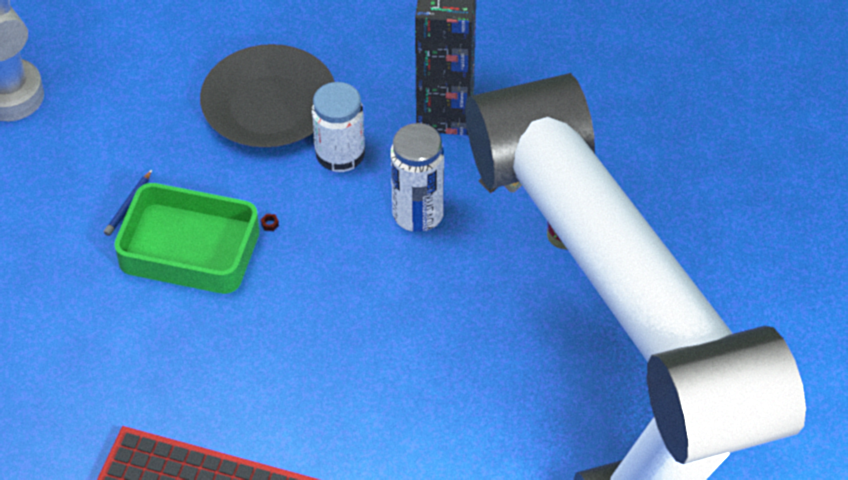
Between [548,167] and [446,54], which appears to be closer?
[548,167]

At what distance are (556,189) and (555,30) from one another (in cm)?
77.9

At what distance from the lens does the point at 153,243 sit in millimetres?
2260

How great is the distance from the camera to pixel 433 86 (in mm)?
2295

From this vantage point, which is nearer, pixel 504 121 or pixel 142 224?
pixel 504 121

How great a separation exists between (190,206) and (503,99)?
2.003ft

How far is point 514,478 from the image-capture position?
2.069m

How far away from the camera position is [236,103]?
7.842 ft

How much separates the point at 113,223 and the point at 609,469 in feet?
2.326

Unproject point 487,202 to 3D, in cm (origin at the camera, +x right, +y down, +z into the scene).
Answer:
(7.7, -4.5, 229.9)

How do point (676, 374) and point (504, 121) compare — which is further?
point (504, 121)

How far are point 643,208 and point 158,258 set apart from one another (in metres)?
0.583

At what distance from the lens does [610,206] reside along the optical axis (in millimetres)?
1687

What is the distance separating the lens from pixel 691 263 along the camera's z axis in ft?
7.358

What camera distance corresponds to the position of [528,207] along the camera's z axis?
229.4cm

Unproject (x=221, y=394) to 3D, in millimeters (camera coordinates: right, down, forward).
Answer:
(-227, 173, 2136)

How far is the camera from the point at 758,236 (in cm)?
226.6
